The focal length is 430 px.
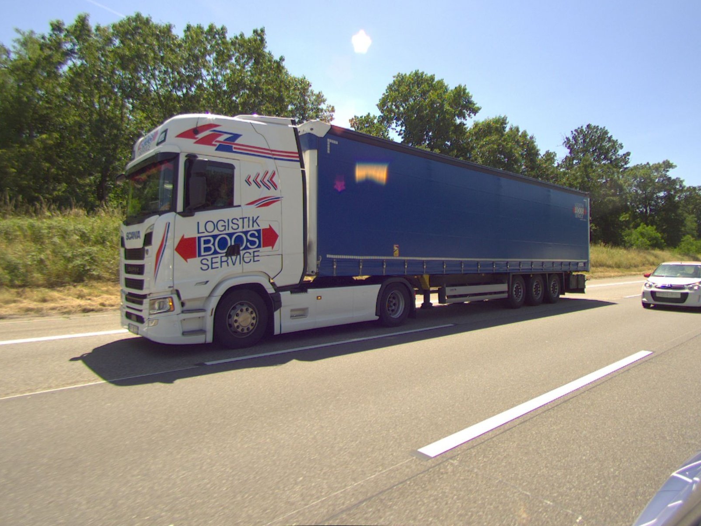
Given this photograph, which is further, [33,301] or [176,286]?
[33,301]

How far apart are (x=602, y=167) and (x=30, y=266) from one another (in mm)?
66471

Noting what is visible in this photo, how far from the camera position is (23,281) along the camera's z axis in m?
12.3

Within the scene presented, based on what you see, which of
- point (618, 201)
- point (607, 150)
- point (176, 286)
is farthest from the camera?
point (607, 150)

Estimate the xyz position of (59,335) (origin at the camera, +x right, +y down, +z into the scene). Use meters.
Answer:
(-5.84, 1.40, 8.56)

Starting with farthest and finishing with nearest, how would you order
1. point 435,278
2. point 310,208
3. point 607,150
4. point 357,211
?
point 607,150
point 435,278
point 357,211
point 310,208

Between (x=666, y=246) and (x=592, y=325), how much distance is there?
77247 millimetres

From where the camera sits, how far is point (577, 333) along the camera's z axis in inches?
344

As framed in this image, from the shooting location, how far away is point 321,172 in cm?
853

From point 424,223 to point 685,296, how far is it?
8.89 m

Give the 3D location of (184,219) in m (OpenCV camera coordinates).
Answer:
(-2.68, -0.67, 6.91)

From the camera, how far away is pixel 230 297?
7.19 meters

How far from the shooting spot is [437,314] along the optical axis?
11.7 m

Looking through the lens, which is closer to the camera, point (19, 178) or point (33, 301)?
point (33, 301)

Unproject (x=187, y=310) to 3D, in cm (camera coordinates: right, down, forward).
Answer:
(-261, 72, 687)

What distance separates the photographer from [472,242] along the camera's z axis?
38.1ft

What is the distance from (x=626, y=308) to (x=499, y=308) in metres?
3.82

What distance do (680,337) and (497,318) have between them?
11.5 feet

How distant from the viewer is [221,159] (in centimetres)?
691

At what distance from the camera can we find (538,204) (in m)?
14.2

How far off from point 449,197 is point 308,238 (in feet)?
14.6

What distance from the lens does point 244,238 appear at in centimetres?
718
